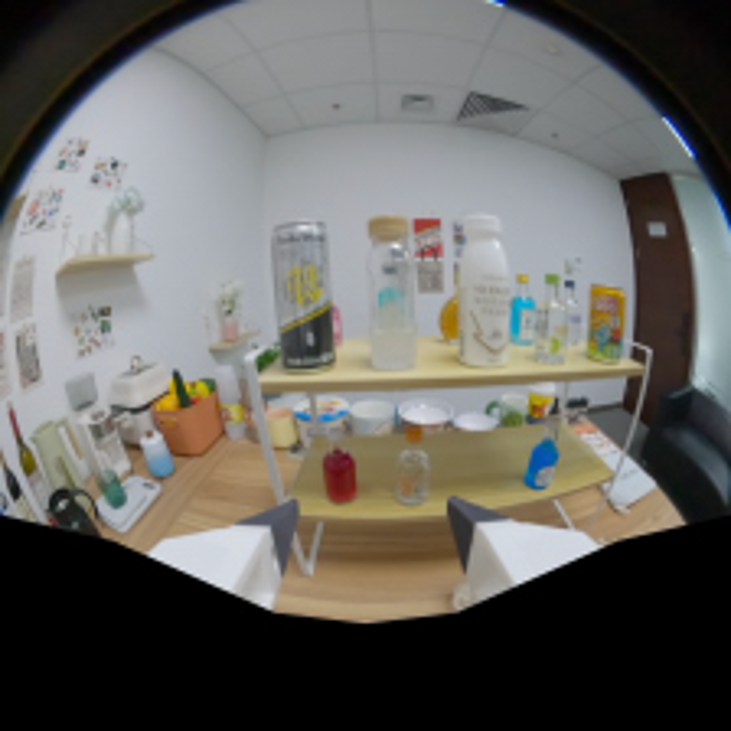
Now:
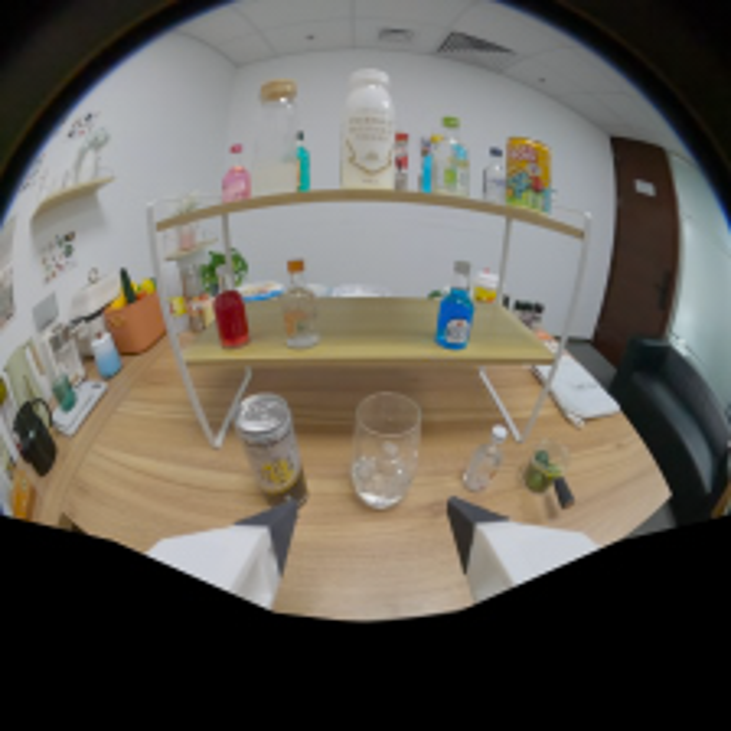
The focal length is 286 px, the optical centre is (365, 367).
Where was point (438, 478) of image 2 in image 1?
hidden
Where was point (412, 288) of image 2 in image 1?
hidden
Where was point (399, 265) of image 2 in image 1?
hidden
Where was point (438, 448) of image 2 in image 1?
hidden
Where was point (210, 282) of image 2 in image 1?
hidden
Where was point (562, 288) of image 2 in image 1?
hidden
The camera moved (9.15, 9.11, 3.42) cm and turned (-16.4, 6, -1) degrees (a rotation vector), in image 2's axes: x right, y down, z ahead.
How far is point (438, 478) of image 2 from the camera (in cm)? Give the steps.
In image 1: hidden, so can't triangulate
Estimated depth ≈ 35.2 cm
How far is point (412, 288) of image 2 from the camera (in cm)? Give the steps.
In image 1: hidden, so can't triangulate
Estimated depth ≈ 212.9 cm
